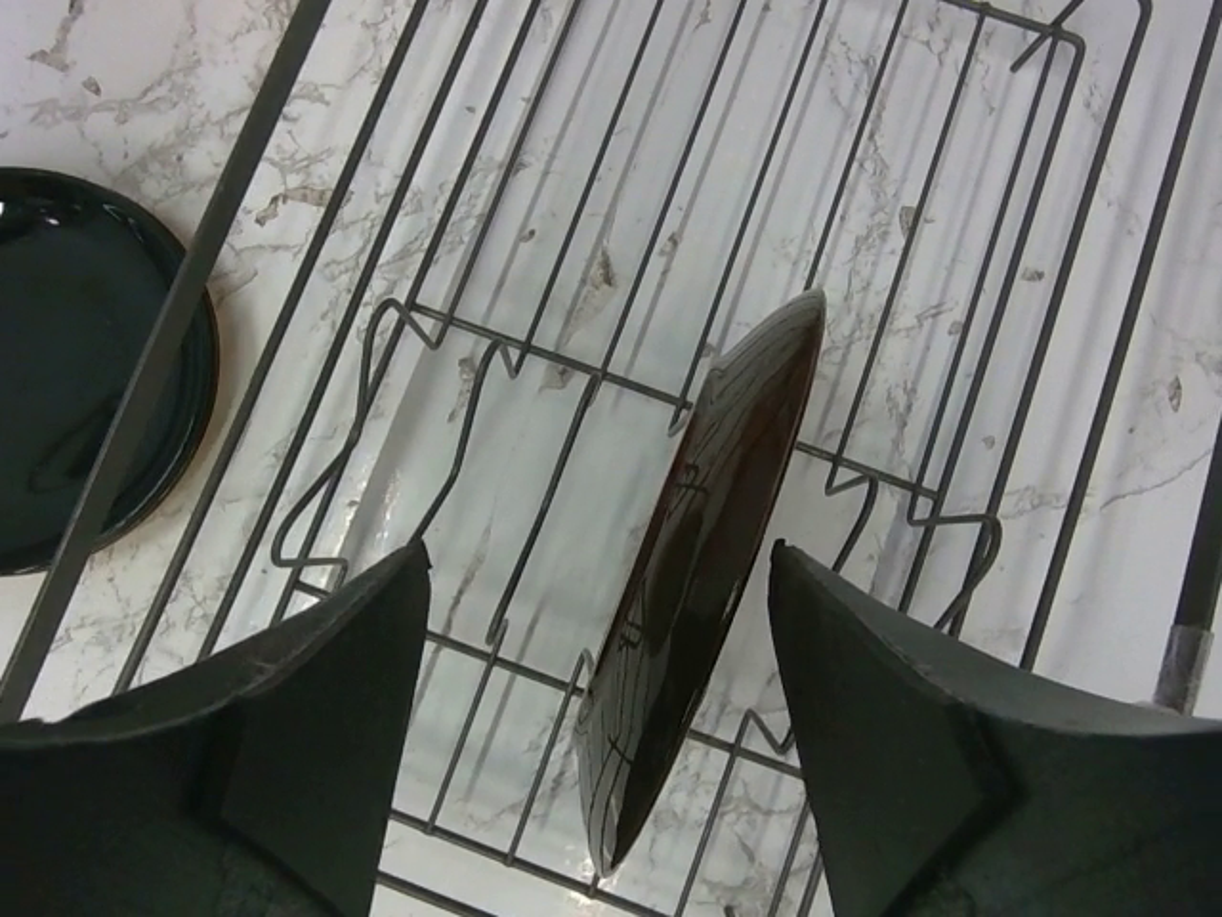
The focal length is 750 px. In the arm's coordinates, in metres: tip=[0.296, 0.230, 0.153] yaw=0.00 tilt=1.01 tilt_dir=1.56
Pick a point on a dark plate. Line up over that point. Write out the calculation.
Dark plate: at (697, 553)
Going straight down, the gripper lands at: (598, 568)
Offset right in the image ≈ 0.019 m
Offset up in the image ≈ 0.002 m
Image right, in the arm's axes = (cos(yaw), sin(yaw)) = (cos(0.00), sin(0.00)) = (1.000, 0.000)
Image up, in the arm's axes = (-sin(yaw), cos(yaw)) = (0.000, 1.000)
Move = offset right × image right + offset up × image up = 0.019 × (1.000, 0.000) + 0.002 × (0.000, 1.000) = (0.019, 0.002) m
Goal = tip + move = (0.296, 0.230) + (0.019, 0.002) = (0.315, 0.232) m
Length of the move = √(0.019² + 0.002²) = 0.019 m
Lined up before moving (within 0.02 m)? 0.019 < 0.02, so yes
